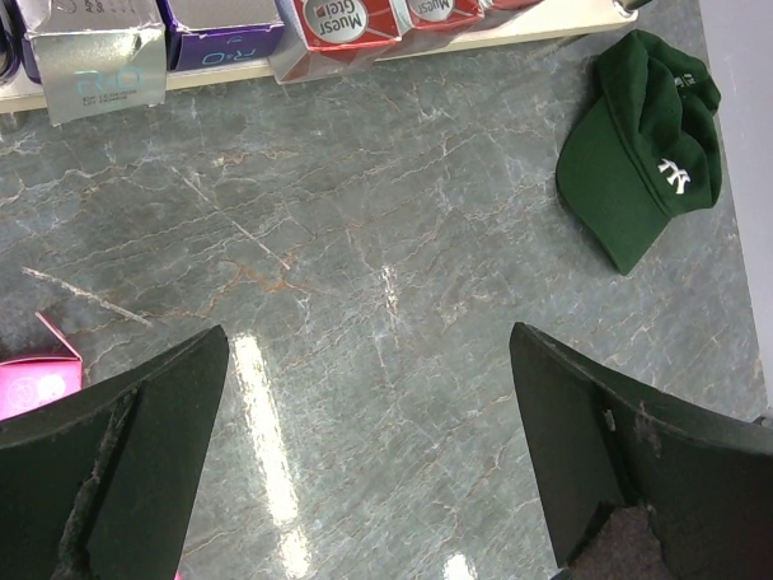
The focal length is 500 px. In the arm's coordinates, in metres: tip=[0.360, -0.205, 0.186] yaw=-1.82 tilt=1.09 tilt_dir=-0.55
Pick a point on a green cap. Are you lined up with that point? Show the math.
Green cap: pixel (638, 163)
Spot straight below the gripper: (226, 341)
Offset right in the picture ~ 0.351 m
Offset up in the picture ~ 0.160 m
Picture right, in the arm's axes = (cos(yaw), sin(yaw)) = (cos(-1.82), sin(-1.82)) = (-0.247, -0.969)
Picture up, in the arm's axes = (-sin(yaw), cos(yaw)) = (0.969, -0.247)
Move = offset right * picture right + offset up * picture up = 0.351 * (-0.247, -0.969) + 0.160 * (0.969, -0.247) = (0.068, -0.380) m
Goal = tip + move = (0.360, -0.205) + (0.068, -0.380) = (0.428, -0.585) m
Distance to move = sqrt(0.068**2 + (-0.380)**2) = 0.386 m
Lined up (within 0.02 m)? 0.386 >= 0.02, so no
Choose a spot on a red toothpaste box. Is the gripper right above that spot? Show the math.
Red toothpaste box: pixel (345, 17)
Spot straight below the gripper: (226, 341)
Offset right in the picture ~ 0.023 m
Offset up in the picture ~ 0.152 m
Picture right, in the arm's axes = (cos(yaw), sin(yaw)) = (cos(-1.82), sin(-1.82)) = (-0.247, -0.969)
Picture up, in the arm's axes = (-sin(yaw), cos(yaw)) = (0.969, -0.247)
Move = offset right * picture right + offset up * picture up = 0.023 * (-0.247, -0.969) + 0.152 * (0.969, -0.247) = (0.142, -0.060) m
Goal = tip + move = (0.360, -0.205) + (0.142, -0.060) = (0.502, -0.265) m
Distance to move = sqrt(0.142**2 + (-0.060)**2) = 0.154 m
Lined up (within 0.02 m)? 0.154 >= 0.02, so no
